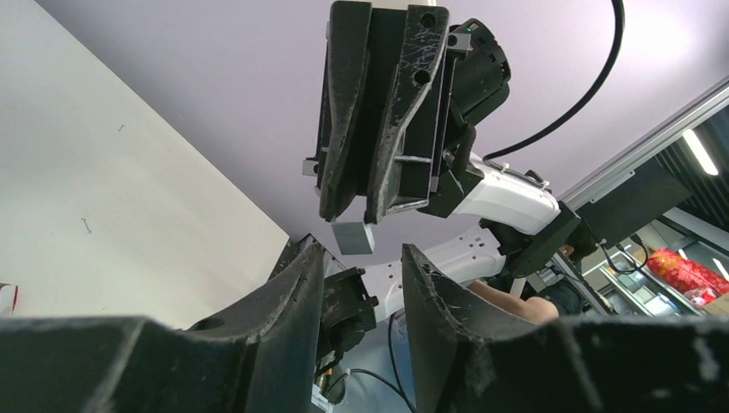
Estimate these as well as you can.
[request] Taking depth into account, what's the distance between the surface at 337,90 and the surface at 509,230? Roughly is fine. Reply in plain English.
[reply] The estimated distance from the surface at 509,230 to the surface at 337,90 is 15 in.
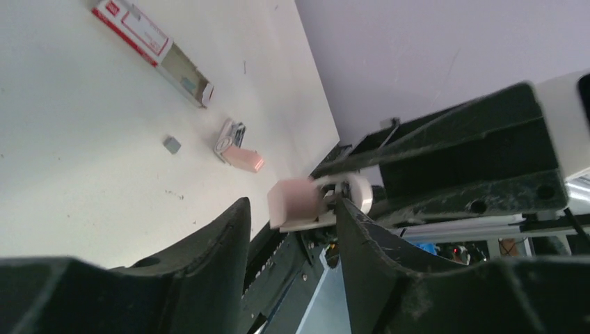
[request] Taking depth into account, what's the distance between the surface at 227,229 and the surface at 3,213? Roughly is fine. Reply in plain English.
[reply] The estimated distance from the surface at 3,213 to the surface at 227,229 is 7 in.
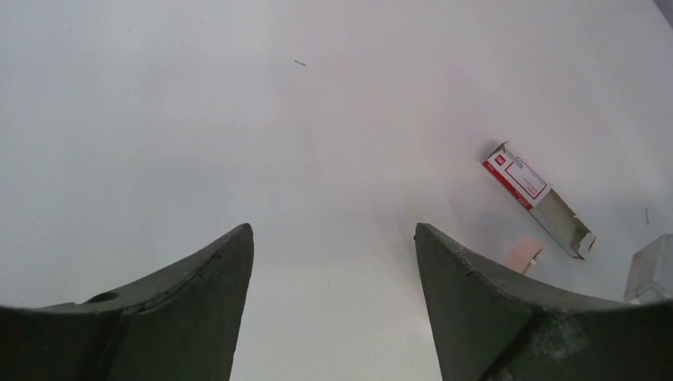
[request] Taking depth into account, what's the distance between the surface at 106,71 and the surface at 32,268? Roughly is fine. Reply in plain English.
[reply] The estimated distance from the surface at 32,268 to the surface at 106,71 is 7 in.
